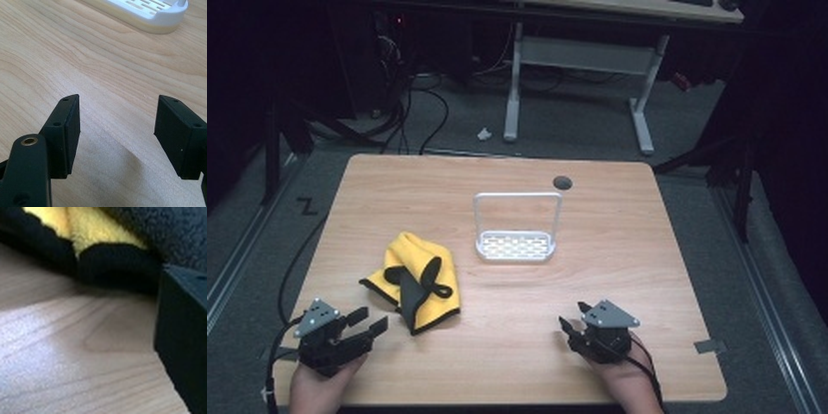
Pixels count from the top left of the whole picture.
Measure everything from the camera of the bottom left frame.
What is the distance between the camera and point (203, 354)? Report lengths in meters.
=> approximately 0.086 meters
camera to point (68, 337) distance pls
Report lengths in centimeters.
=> approximately 15.1 centimeters
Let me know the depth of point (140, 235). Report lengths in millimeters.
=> approximately 145 millimeters
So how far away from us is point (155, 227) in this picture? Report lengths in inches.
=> approximately 5.5 inches
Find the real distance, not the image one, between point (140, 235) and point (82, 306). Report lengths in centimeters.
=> approximately 3.6 centimeters
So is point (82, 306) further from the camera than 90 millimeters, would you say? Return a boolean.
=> true
